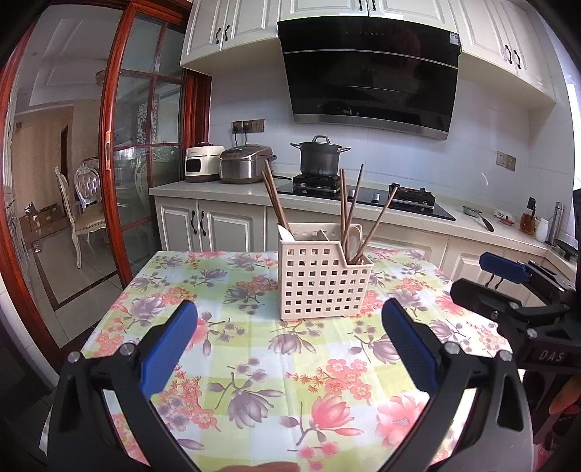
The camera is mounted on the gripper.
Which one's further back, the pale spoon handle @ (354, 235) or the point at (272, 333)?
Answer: the pale spoon handle @ (354, 235)
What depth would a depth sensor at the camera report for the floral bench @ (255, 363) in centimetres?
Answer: 28 cm
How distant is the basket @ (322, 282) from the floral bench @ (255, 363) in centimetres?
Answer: 16 cm
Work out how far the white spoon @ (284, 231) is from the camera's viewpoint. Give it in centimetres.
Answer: 31 cm
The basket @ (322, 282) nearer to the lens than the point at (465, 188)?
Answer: yes
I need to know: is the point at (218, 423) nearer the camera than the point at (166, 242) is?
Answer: yes
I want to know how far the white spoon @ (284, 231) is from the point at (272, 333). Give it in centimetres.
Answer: 16 cm
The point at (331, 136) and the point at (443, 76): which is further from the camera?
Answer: the point at (331, 136)
